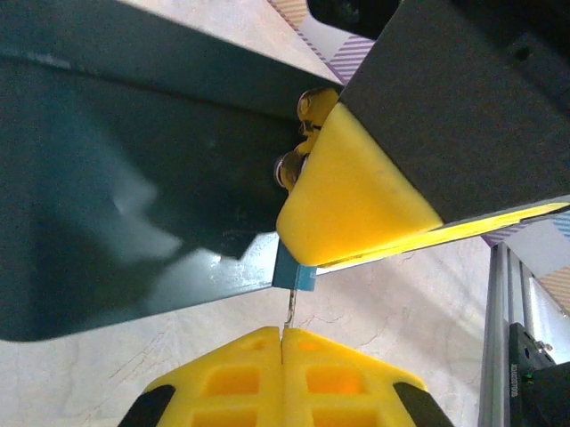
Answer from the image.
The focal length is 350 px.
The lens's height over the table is 17.4 centimetres.
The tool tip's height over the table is 9.8 centimetres.
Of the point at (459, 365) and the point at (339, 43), the point at (339, 43) is higher.
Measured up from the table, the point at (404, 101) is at 15.8 centimetres.
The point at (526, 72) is 17.5 centimetres above the table.
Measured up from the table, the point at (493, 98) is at 16.9 centimetres.
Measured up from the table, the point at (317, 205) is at 12.9 centimetres.
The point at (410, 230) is 14.5 centimetres above the table.
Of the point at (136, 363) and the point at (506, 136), the point at (506, 136) is higher.
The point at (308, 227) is 12.3 centimetres above the table.
